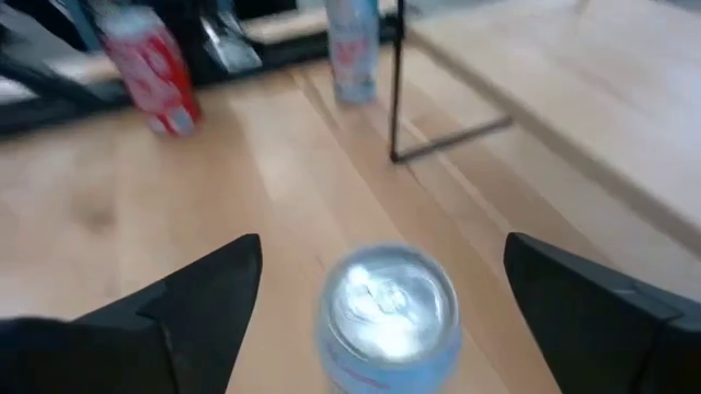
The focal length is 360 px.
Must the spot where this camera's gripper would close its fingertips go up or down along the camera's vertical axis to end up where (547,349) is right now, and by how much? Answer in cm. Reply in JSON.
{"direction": "down", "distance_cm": 1.9}

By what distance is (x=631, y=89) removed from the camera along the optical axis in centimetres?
18.7

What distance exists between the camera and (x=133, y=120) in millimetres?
431

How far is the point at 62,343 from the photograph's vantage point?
42 mm

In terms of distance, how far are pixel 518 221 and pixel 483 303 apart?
0.297ft

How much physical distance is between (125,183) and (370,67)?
0.961 feet

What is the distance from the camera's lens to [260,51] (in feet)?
1.668

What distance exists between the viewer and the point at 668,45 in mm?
219

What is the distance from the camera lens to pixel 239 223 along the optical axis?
320 mm

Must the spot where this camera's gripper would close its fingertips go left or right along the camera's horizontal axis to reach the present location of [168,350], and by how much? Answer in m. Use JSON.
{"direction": "left", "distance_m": 0.042}

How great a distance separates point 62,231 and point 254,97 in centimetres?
25.1

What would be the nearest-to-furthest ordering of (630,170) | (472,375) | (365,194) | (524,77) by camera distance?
(630,170)
(524,77)
(472,375)
(365,194)

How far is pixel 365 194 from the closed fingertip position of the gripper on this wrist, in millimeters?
231

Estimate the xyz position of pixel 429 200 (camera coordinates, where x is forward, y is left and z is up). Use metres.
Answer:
(0.332, -0.073, -0.002)

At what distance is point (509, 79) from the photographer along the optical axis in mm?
197

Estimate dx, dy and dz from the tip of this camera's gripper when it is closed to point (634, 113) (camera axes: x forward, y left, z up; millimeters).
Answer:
(63, -128, 60)

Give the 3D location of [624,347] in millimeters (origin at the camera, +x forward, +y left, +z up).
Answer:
(66, -51, -28)

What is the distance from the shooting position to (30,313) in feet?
0.873

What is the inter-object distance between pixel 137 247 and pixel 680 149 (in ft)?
1.198

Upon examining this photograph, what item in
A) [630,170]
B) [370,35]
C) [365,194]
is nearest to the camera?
[630,170]

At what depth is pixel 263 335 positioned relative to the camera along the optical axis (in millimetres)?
251

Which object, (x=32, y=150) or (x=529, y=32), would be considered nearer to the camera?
(x=529, y=32)

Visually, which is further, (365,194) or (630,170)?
(365,194)

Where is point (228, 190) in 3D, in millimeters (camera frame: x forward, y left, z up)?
(348, 120, 8)

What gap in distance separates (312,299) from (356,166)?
0.488ft

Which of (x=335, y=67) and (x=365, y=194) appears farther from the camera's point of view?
(x=335, y=67)

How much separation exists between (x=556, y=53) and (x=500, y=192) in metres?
0.147
